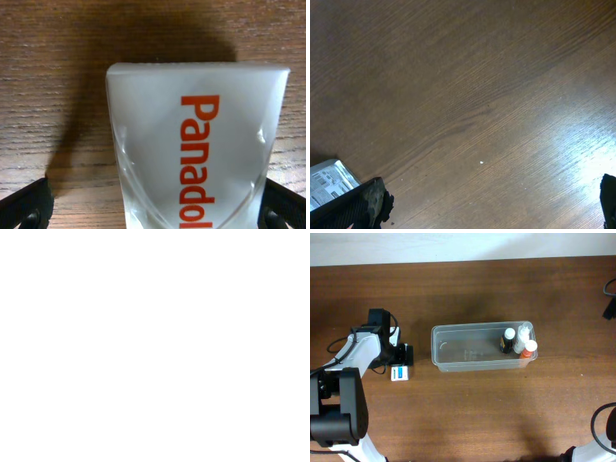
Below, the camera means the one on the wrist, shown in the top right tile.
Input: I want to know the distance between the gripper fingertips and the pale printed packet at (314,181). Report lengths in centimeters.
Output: 27.6 centimeters
